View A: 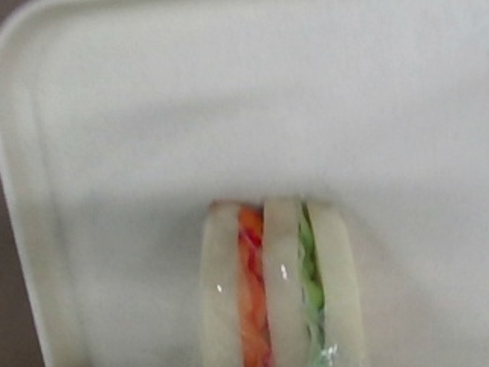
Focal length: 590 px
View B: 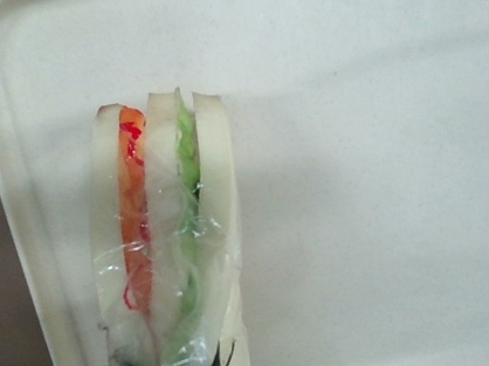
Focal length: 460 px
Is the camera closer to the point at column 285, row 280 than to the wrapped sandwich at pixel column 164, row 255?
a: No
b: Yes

a

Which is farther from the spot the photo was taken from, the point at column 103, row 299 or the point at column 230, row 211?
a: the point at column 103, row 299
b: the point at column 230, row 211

b

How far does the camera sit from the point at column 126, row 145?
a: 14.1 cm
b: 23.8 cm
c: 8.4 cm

a

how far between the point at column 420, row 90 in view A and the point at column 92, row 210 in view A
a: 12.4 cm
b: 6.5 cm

a

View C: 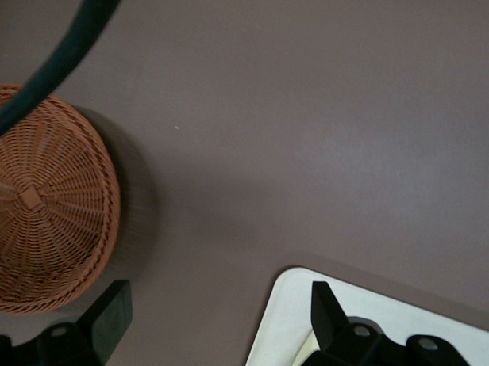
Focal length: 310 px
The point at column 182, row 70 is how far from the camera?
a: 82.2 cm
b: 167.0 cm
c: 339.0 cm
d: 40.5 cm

d

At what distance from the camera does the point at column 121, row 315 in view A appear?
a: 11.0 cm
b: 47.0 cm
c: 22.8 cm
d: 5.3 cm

c

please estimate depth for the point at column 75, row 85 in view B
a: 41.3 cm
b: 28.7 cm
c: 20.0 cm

c

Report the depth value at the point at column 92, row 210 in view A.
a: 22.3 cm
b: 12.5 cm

a

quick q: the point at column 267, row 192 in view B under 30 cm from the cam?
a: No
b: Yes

b

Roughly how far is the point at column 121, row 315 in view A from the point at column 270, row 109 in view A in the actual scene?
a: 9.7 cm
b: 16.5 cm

a

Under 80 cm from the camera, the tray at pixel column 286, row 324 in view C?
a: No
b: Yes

b

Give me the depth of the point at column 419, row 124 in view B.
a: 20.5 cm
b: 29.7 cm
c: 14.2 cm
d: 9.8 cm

a

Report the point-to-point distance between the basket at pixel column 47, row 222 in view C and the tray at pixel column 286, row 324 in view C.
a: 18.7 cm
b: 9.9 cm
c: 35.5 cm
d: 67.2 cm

c

